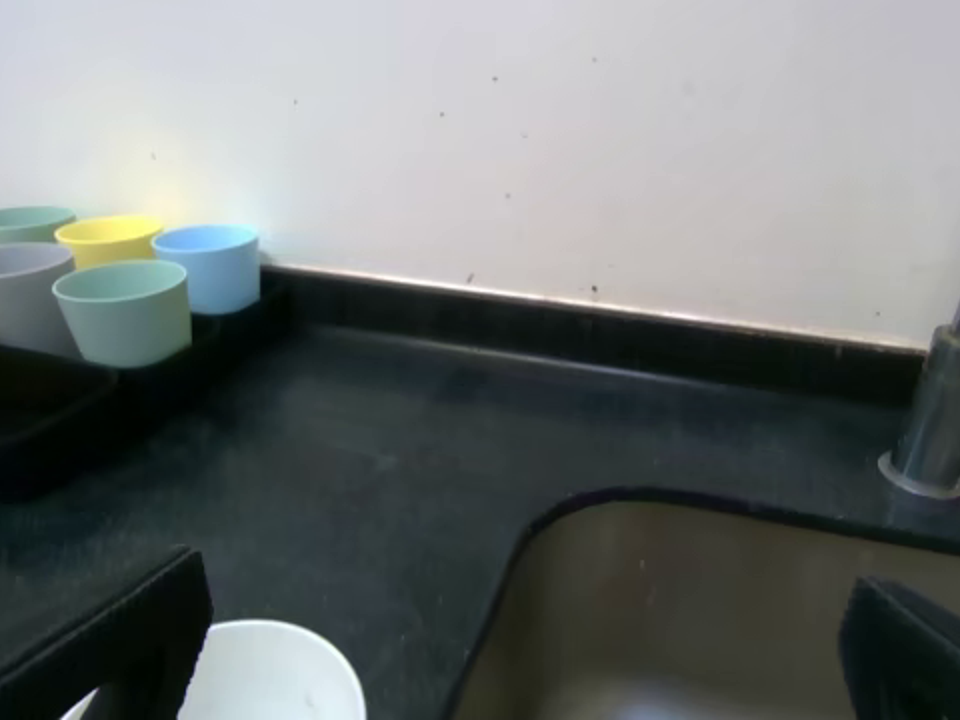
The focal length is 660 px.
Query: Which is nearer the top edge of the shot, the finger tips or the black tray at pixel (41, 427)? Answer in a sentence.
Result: The black tray at pixel (41, 427) is closer to the top edge than the finger tips.
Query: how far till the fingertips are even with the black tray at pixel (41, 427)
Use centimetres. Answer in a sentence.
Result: Ignoring sideways offset, the black tray at pixel (41, 427) is ahead of the fingertips along the gripper's pointing direction by 21.6 cm.
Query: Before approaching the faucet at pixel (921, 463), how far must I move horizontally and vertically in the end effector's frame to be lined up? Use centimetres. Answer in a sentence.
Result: In the gripper's frame, pointing the fingers straight at the faucet at pixel (921, 463) calls for a shift of 22.3 cm right and 15.0 cm down.
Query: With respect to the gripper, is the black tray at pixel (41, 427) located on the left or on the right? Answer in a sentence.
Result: To line up with the black tray at pixel (41, 427), the gripper must shift left.
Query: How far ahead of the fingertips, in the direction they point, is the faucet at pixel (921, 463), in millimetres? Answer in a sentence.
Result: To be level with the faucet at pixel (921, 463), the gripper must still advance 239 mm.
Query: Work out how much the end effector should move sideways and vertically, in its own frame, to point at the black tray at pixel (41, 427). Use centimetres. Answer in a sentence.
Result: The in-plane displacement from the gripper axis to the black tray at pixel (41, 427) amounts to 26.3 cm left and 11.7 cm down.
